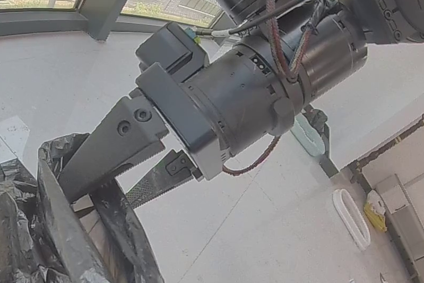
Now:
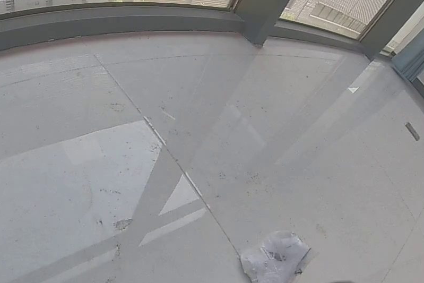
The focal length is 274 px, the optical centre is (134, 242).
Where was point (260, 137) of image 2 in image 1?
[95, 125]
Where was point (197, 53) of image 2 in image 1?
[41, 54]
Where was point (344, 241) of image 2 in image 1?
[177, 202]
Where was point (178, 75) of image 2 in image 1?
[21, 76]
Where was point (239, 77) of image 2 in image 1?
[80, 73]
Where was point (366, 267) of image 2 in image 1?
[202, 220]
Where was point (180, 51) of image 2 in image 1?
[25, 54]
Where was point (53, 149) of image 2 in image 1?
out of view
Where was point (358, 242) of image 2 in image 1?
[192, 202]
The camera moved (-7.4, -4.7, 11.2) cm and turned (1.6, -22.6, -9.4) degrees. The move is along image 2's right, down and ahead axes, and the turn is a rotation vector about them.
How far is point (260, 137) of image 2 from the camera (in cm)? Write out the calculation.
Same point in image 1: (95, 125)
Lens distortion: too large to triangulate
Depth by eye ≈ 61.4 cm
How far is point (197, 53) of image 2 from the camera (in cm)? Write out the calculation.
Same point in image 1: (41, 54)
Lens distortion: too large to triangulate
Depth by eye ≈ 71.1 cm
